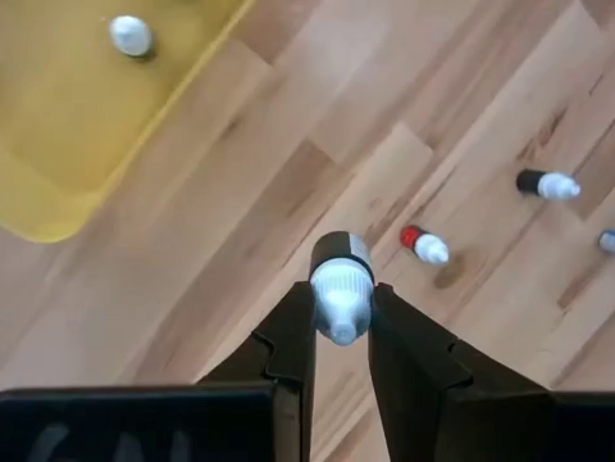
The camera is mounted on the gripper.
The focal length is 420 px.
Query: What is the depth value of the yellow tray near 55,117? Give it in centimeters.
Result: 24.1 cm
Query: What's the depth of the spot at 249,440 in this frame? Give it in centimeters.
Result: 3.6 cm
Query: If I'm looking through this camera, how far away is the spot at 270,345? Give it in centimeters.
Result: 7.1 cm
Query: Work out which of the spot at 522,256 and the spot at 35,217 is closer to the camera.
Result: the spot at 35,217
